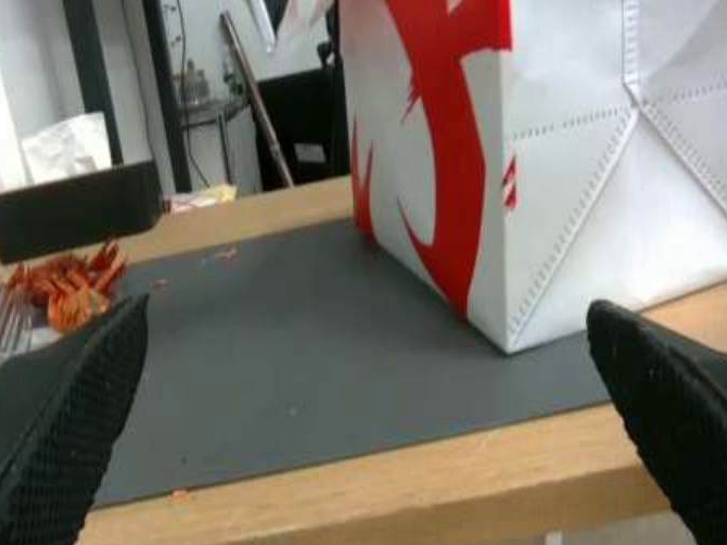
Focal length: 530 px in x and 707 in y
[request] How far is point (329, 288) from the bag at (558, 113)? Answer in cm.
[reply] Estimated: 21.4 cm.
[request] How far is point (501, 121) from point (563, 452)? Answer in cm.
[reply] Estimated: 12.7 cm.
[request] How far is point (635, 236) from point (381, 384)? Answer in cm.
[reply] Estimated: 16.0 cm.
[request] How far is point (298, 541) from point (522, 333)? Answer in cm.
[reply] Estimated: 15.8 cm.
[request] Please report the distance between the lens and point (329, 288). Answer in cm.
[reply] Close to 44.0 cm.
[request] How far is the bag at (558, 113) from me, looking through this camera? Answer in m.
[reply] Its depth is about 0.288 m.
